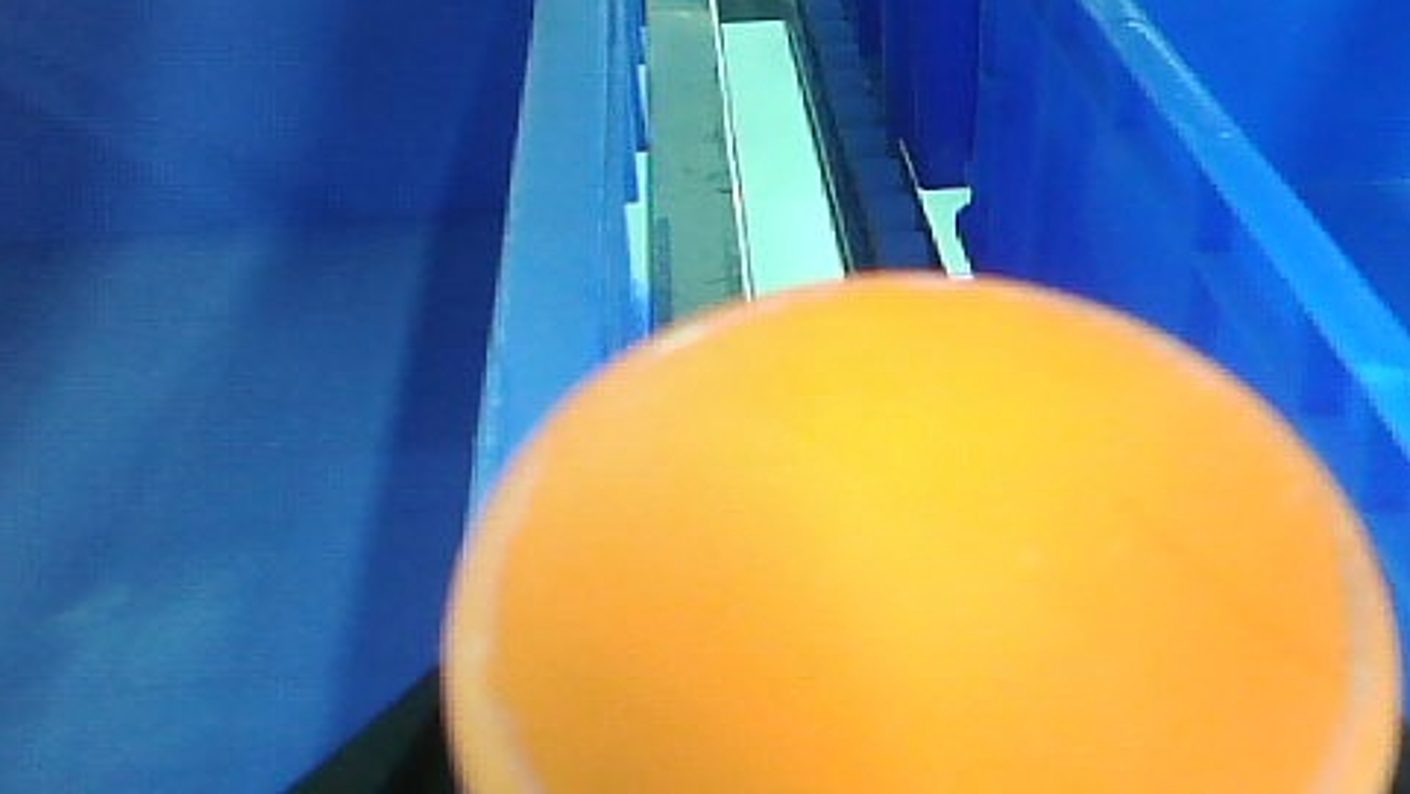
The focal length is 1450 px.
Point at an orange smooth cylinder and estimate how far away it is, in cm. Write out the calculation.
Location: (927, 602)
Edges: (444, 685), (1399, 685)
Apparent size = 1399 - 444 = 955 px
Actual size: about 4.9 cm
Distance = focal length * actual size / apparent size = 1450 * 4.9 / 955 = 7.4 cm
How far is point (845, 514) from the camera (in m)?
0.08
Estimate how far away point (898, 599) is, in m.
0.07
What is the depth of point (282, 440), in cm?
47.0
